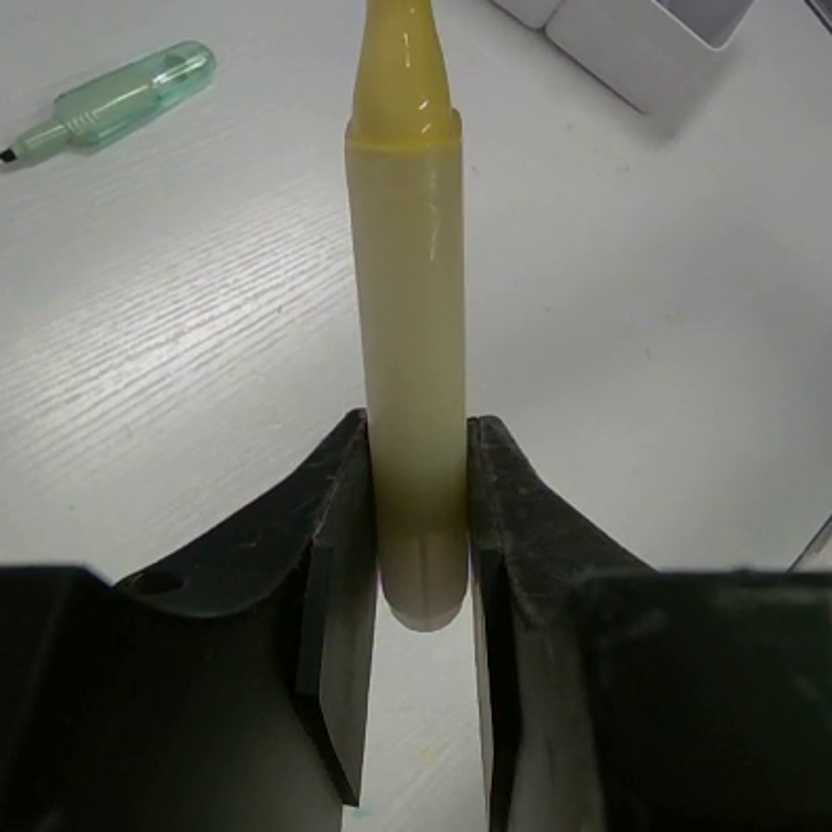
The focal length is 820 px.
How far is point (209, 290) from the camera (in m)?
0.380
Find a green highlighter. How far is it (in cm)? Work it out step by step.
Pixel: (99, 112)
Edge pixels: (2, 161), (212, 55)
Apparent span = √((212 - 2)² + (161 - 55)²) = 235 px
Actual span ≈ 11.4 cm
Depth = focal length × actual span / apparent span = 820 × 11.4 / 235 = 39.8 cm
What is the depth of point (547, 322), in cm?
44.9
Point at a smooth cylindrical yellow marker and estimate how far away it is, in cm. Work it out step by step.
Pixel: (402, 139)
Edge pixels: (356, 262), (463, 260)
Apparent span = √((463 - 356)² + (262 - 260)²) = 107 px
Actual span ≈ 1.3 cm
Depth = focal length × actual span / apparent span = 820 × 1.3 / 107 = 10.0 cm
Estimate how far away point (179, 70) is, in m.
0.407
